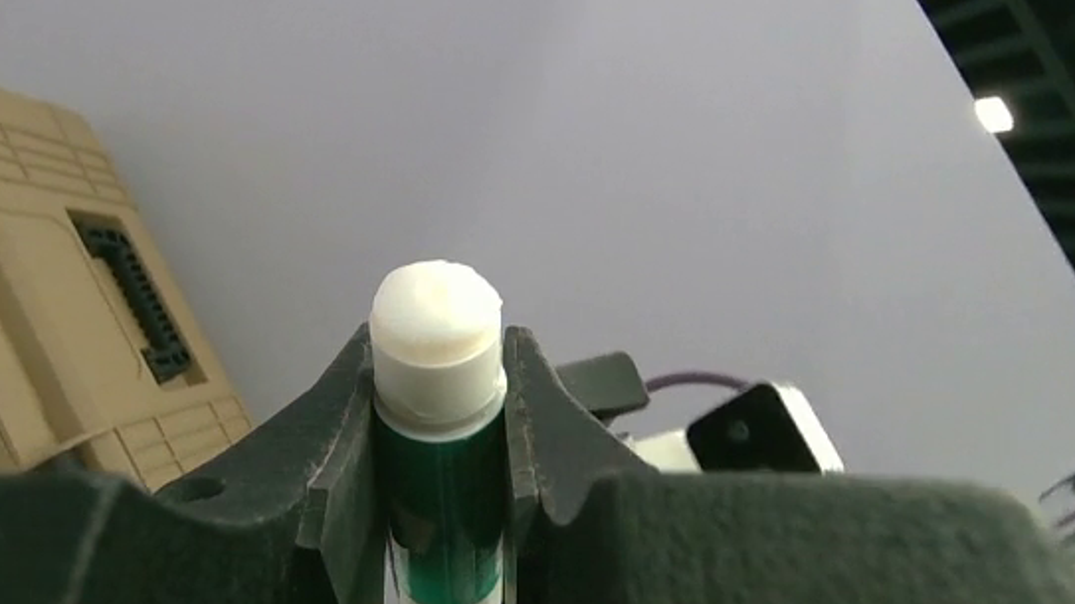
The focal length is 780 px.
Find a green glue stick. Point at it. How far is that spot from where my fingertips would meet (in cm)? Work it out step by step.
Where the fingertips would meet: pixel (450, 342), depth ≈ 14.9 cm
Green glue stick: pixel (436, 311), depth ≈ 10.0 cm
Forward = object depth - fingertip depth = 10.0 - 14.9 = -4.9 cm
Right of the fingertips ≈ 0.0 cm
Down from the fingertips ≈ -1.0 cm
Distance = sqrt(forward^2 + right^2 + down^2) = sqrt((-4.9)^2 + 0.0^2 + (-1.0)^2) = 5.0 cm
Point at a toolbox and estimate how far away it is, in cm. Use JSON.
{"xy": [24, 333], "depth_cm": 51.7}
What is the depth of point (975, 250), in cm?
72.7
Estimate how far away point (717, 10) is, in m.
0.73
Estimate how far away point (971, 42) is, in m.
2.65
